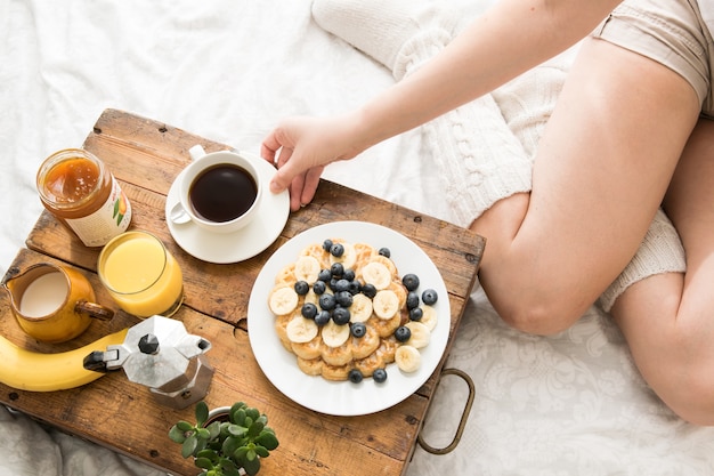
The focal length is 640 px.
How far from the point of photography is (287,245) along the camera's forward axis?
113 centimetres

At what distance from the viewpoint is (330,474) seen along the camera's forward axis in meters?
1.01

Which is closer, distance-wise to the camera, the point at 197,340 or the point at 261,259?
the point at 197,340

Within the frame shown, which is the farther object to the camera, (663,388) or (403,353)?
(663,388)

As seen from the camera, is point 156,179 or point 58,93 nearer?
point 156,179

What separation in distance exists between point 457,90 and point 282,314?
505 millimetres

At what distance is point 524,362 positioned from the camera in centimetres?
138

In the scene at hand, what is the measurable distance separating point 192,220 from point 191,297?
0.46 feet

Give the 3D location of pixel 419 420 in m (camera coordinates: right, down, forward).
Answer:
(0.10, 0.30, 1.05)

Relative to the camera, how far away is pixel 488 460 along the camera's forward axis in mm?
1314

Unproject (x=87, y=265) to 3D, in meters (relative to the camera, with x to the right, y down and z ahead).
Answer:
(-0.49, 0.05, 1.16)

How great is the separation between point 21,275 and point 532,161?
39.4 inches

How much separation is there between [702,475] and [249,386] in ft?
3.05

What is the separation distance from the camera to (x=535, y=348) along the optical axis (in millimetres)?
1392

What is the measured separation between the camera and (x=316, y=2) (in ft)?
5.49

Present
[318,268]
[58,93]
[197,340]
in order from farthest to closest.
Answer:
[58,93] → [318,268] → [197,340]

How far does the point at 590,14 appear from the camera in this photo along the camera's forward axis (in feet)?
3.53

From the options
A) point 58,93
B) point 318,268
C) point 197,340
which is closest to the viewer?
point 197,340

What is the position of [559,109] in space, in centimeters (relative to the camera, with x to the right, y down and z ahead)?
(41, -26, 129)

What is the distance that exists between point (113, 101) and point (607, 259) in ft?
4.11

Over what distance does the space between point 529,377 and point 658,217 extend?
16.7 inches

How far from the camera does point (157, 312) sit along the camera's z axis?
3.52ft

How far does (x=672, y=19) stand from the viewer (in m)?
1.19
